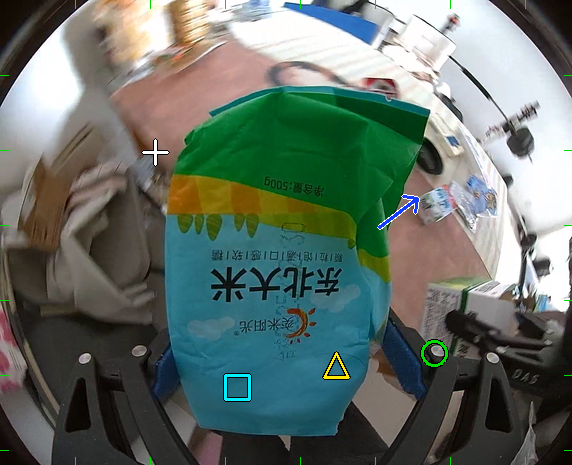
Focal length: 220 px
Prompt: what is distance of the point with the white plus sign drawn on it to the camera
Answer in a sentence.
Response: That's 29.3 centimeters.

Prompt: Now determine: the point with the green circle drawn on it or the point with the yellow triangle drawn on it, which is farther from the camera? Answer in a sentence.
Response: Farther: the point with the yellow triangle drawn on it

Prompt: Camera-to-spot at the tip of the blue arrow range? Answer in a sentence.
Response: It's roughly 35.6 centimeters from the lens.

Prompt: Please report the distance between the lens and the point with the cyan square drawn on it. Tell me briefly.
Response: About 7.6 centimeters from the camera.

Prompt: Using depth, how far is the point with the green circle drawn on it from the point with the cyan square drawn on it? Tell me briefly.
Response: Estimated: 8.2 centimeters.

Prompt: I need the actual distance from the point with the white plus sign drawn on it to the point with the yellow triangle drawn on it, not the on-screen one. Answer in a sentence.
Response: They're about 37.5 centimeters apart.

